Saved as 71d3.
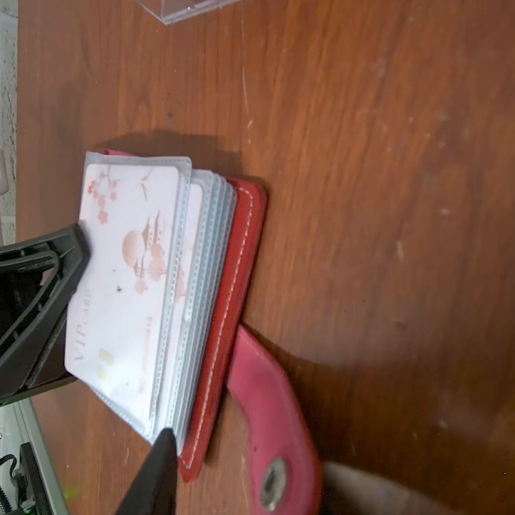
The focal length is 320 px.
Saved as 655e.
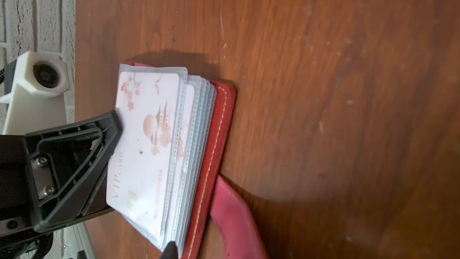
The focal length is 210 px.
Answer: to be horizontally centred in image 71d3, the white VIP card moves right.
